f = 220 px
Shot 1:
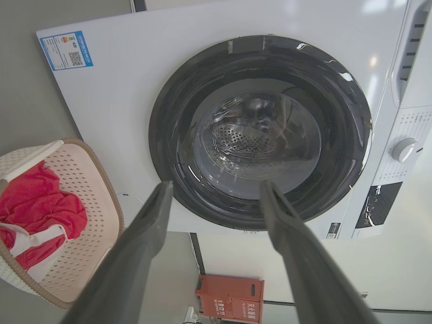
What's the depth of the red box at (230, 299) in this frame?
about 64.4 inches
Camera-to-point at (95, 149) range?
about 23.4 inches
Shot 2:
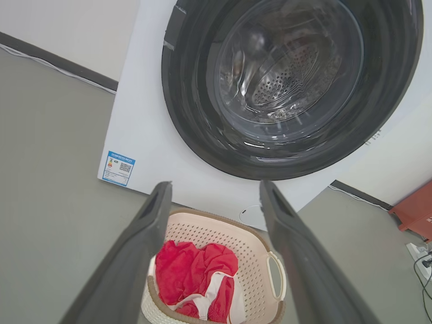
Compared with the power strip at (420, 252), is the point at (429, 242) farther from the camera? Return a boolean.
true
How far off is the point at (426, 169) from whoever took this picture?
about 49.7 inches
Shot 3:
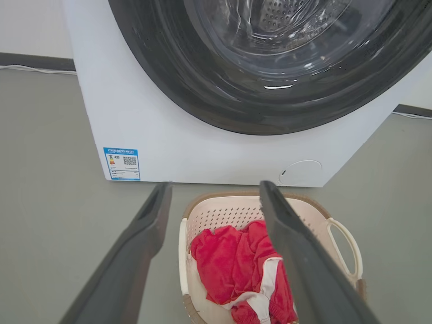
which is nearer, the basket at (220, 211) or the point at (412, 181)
the basket at (220, 211)
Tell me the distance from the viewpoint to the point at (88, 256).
about 17.6 inches
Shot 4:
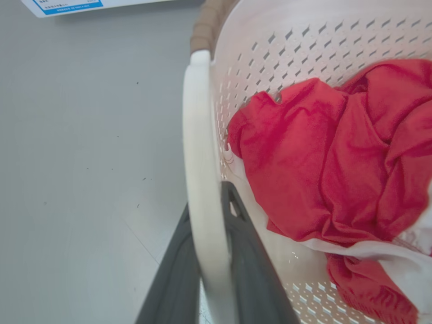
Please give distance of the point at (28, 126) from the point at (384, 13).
about 13.4 inches
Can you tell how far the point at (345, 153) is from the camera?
about 7.4 inches
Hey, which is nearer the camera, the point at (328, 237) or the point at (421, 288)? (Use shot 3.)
the point at (328, 237)
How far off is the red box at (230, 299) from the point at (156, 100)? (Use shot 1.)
about 64.8 inches
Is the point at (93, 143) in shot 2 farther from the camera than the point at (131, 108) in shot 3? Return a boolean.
true
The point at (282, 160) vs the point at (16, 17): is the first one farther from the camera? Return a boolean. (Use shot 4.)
false
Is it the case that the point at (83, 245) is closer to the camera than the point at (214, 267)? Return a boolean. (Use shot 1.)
true
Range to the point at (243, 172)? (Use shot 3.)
about 22.1 inches
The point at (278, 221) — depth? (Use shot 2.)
about 3.3 inches
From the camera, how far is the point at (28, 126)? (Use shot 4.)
about 9.3 inches
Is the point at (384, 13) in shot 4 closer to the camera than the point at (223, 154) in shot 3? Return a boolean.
true
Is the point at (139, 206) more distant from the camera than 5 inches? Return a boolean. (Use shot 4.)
true
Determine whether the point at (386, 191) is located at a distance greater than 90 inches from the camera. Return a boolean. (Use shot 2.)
false
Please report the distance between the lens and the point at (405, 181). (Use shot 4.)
about 6.2 inches
